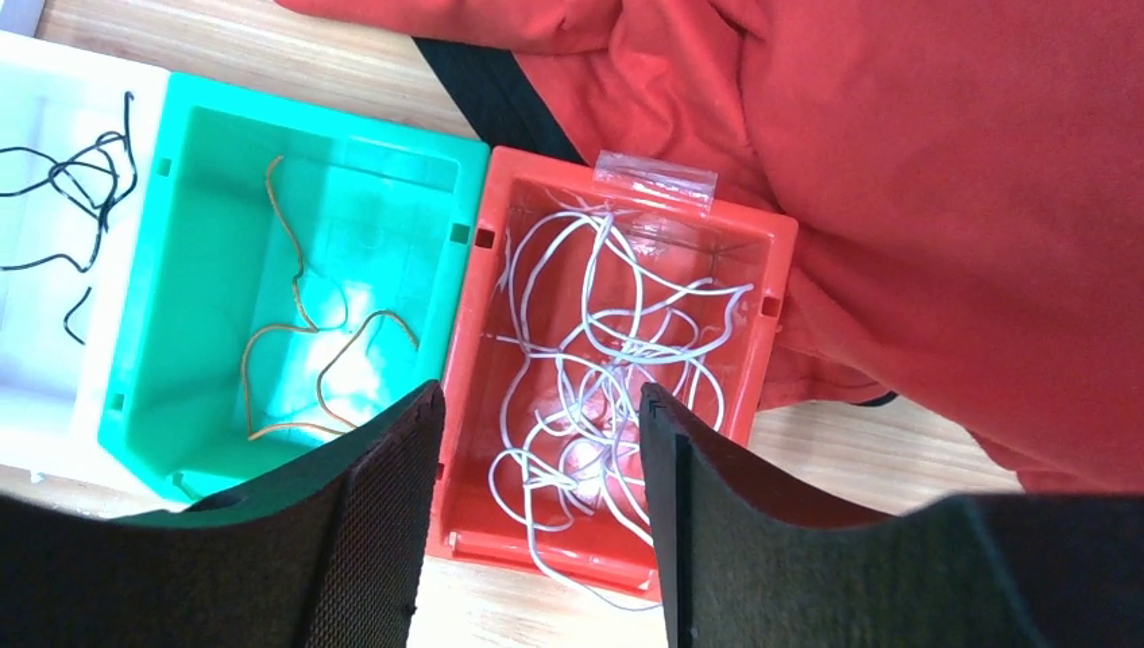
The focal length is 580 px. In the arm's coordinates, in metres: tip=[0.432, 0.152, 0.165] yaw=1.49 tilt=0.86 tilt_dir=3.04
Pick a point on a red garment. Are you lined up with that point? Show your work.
Red garment: pixel (919, 122)
Going straight down, the gripper lands at: (548, 358)
Error right in the image ≈ 0.113 m
Error up in the image ≈ 0.079 m
Image right, in the arm's axes = (cos(yaw), sin(yaw)) = (cos(1.49), sin(1.49)) = (0.081, 0.997)
Image up, in the arm's axes = (-sin(yaw), cos(yaw)) = (-0.997, 0.081)
Move = error right × image right + error up × image up = 0.113 × (0.081, 0.997) + 0.079 × (-0.997, 0.081) = (-0.070, 0.119) m
Goal = tip + move = (0.432, 0.152) + (-0.070, 0.119) = (0.362, 0.271) m
Length of the move = √((-0.070)² + 0.119²) = 0.138 m
Lined up (within 0.02 m)? 0.138 ≥ 0.02, so no
